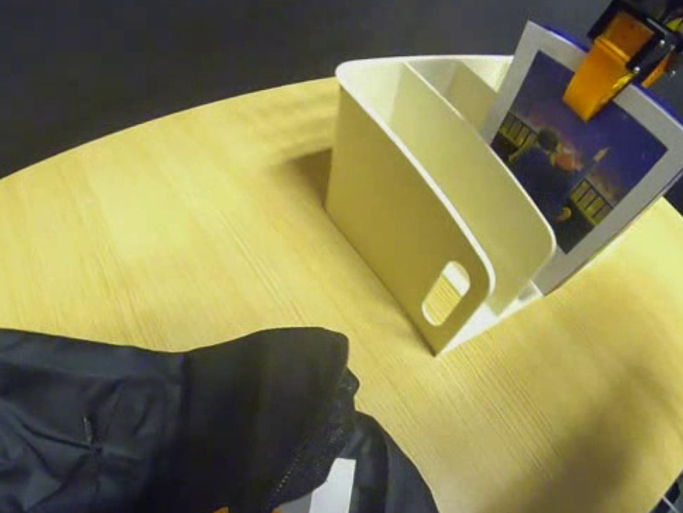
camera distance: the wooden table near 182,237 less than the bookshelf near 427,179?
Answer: No.
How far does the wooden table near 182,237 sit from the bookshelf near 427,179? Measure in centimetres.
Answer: 26.8
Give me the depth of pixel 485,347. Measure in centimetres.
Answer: 43.2
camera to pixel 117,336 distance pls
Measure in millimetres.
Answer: 372
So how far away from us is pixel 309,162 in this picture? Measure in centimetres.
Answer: 56.4
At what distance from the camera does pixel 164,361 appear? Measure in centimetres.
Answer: 31.9
